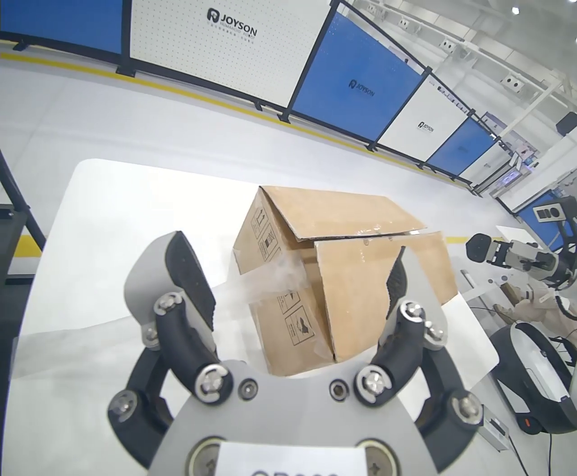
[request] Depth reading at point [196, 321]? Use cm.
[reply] Approx. 8 centimetres
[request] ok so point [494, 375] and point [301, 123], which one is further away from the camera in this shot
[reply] Point [301, 123]
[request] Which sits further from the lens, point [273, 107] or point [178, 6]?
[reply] Point [273, 107]
